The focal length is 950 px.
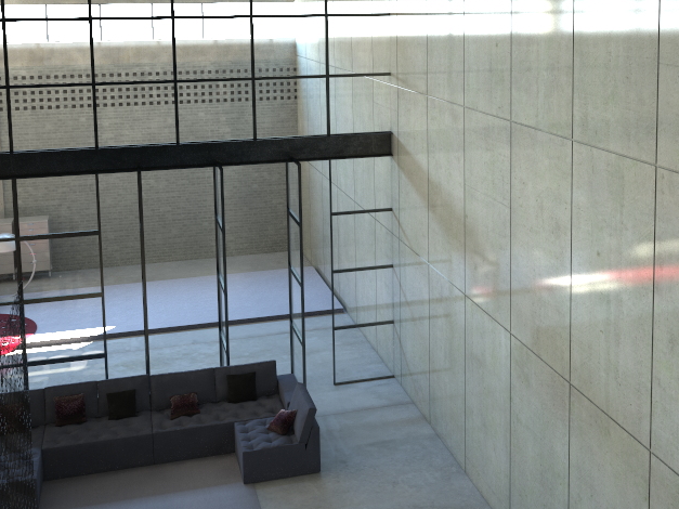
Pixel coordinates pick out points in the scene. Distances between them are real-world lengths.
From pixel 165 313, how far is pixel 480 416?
8398 mm

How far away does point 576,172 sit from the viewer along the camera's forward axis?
832 centimetres

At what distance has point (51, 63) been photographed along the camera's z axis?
42.3 ft

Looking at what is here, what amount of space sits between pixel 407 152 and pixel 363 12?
2.19 metres

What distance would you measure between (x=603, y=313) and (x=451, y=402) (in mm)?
4648

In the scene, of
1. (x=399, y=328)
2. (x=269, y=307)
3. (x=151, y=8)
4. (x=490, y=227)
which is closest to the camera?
(x=490, y=227)

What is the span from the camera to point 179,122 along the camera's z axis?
44.1ft

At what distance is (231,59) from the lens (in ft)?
43.9

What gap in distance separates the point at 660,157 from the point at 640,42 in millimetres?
906

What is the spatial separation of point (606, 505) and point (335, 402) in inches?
250

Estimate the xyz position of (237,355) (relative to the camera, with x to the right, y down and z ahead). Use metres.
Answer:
(-1.66, 1.63, 16.30)

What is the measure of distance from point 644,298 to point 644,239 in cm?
47

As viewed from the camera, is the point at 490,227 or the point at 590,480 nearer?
the point at 590,480

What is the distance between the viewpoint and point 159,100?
13.3 metres

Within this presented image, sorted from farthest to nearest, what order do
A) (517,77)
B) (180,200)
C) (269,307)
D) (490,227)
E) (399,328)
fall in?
(180,200) → (269,307) → (399,328) → (490,227) → (517,77)

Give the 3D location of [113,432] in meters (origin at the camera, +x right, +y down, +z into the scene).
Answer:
(-2.83, 2.19, 12.74)

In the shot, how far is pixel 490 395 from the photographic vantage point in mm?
11066

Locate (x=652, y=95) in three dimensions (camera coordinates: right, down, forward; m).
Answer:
(2.36, -1.18, 6.95)

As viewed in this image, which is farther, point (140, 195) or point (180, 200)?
point (180, 200)

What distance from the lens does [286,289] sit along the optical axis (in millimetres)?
19398

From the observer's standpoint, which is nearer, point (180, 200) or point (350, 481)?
point (350, 481)

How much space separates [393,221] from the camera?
47.4ft

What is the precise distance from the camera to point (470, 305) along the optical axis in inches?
450
